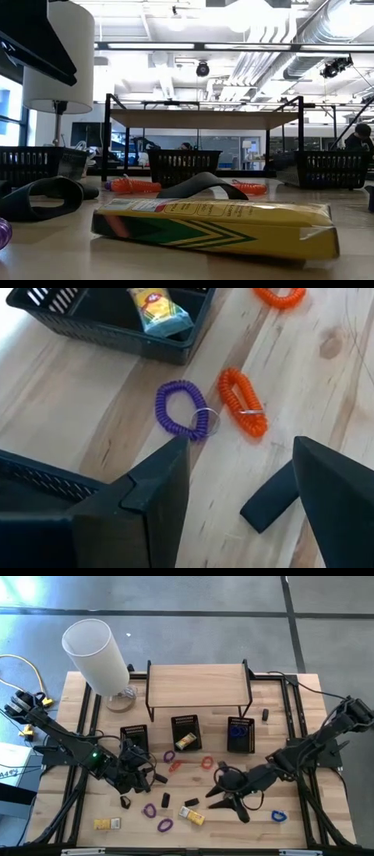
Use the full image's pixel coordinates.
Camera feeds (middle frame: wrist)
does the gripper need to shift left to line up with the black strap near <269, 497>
No.

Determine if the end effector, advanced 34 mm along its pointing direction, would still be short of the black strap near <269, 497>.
Yes.

